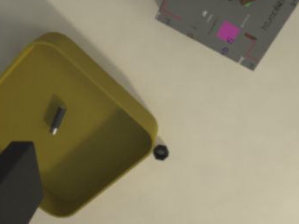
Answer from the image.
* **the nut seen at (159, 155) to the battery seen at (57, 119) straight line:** 146mm
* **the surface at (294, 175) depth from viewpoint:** 499mm
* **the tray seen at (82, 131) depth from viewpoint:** 505mm
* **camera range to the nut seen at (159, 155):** 506mm
